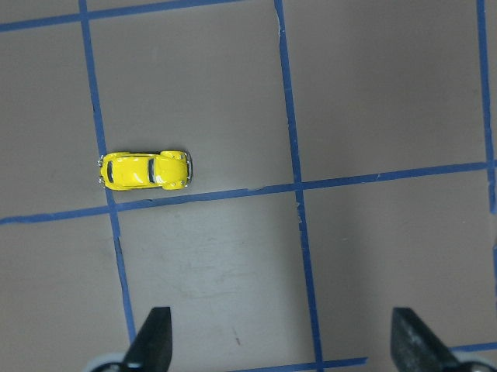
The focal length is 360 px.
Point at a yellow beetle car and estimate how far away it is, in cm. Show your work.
Position in the image: (125, 170)
Opposite edges: (100, 171), (191, 169)
Size in pixels = √((191 - 100)² + (171 - 169)²) = 91 px
Physical size ≈ 10.9 cm
Distance from the camera = focal length × physical size / size in pixels = 360 × 10.9 / 91 = 43.1 cm
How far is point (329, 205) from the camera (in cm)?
45.9
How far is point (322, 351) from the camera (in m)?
0.48
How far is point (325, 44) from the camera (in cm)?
44.1
